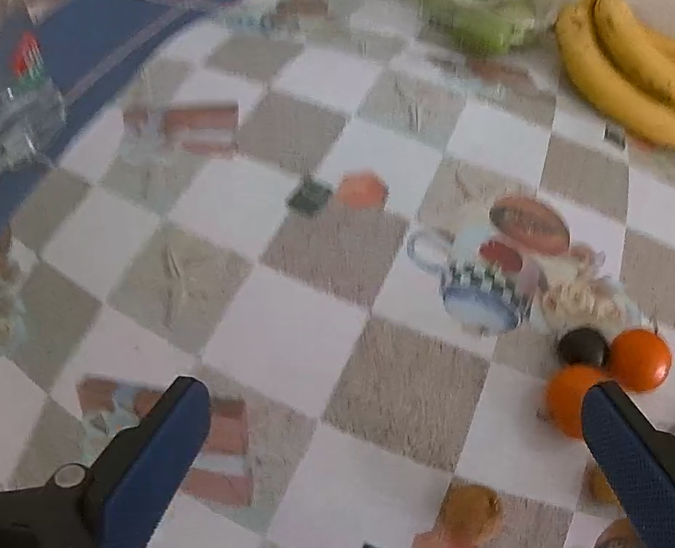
1. Where along the depth axis is the spot at x=103, y=237, counting from the camera?
0.243m
2. farther from camera: the spot at x=433, y=59 or the spot at x=166, y=194?
the spot at x=433, y=59
3. What distance separates the spot at x=209, y=221 from the camera?
0.249m
4. the depth at the spot at x=474, y=432?
0.195m
5. camera to the spot at x=198, y=318 longer than camera to the spot at x=42, y=82?
no
